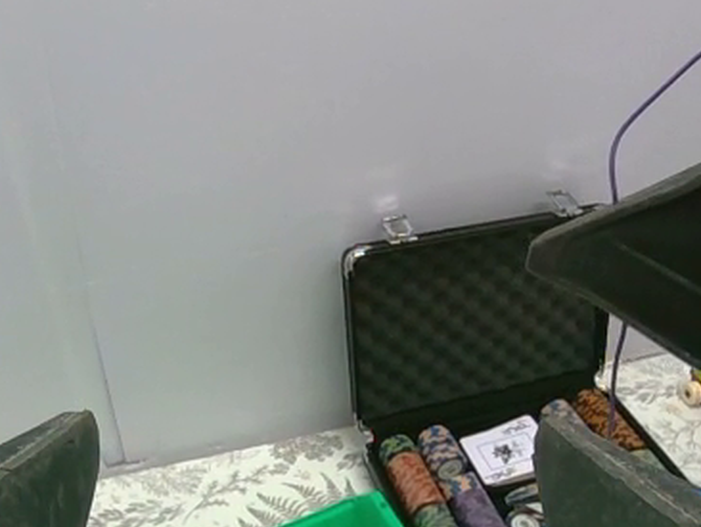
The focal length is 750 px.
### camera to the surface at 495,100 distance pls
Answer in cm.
73.1cm

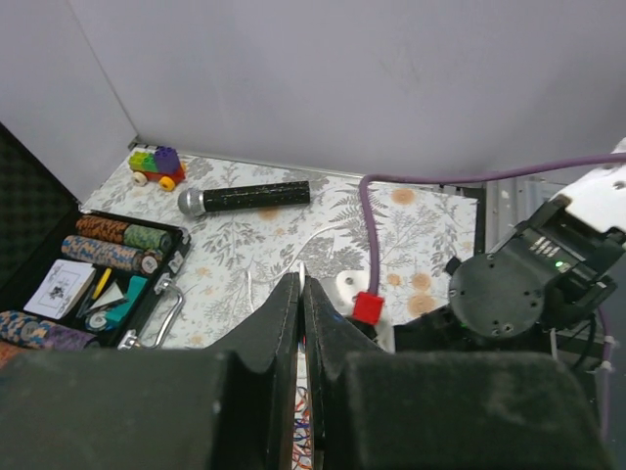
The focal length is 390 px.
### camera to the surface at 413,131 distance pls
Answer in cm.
65.5cm

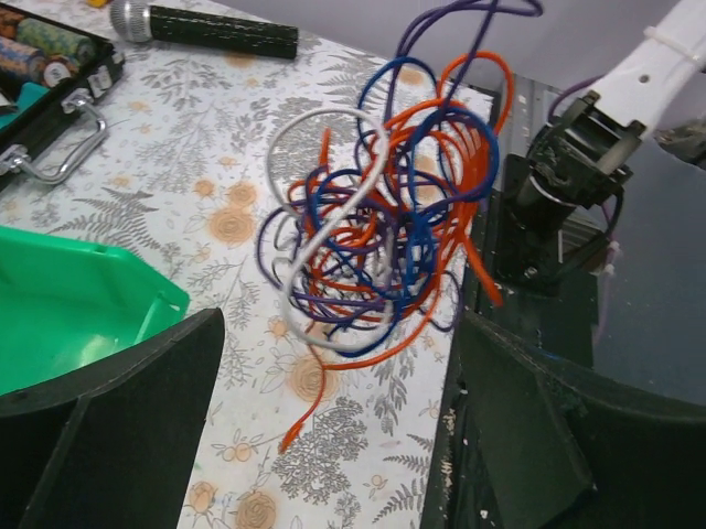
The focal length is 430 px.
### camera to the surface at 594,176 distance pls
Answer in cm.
37.8cm

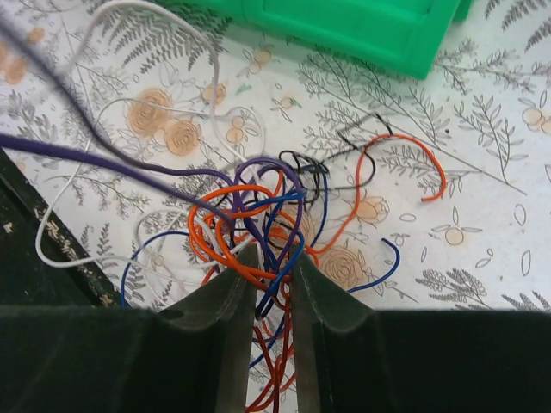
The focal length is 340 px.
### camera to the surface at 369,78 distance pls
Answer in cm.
21.3cm

